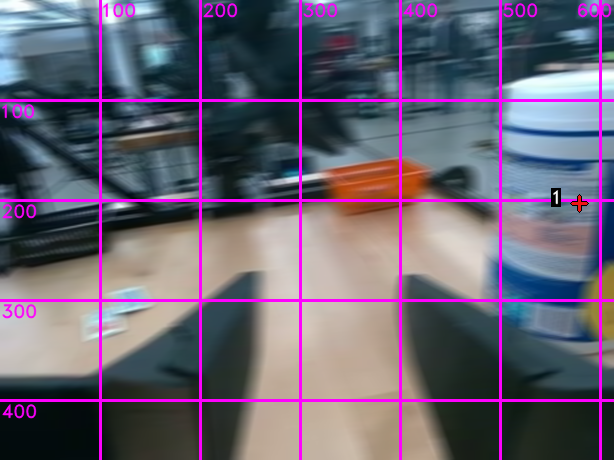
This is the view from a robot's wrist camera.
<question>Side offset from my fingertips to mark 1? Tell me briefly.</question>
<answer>For mark 1: 19.1cm right.</answer>
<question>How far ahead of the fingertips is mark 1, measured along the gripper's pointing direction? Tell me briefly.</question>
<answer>Around 18.3cm to go.</answer>
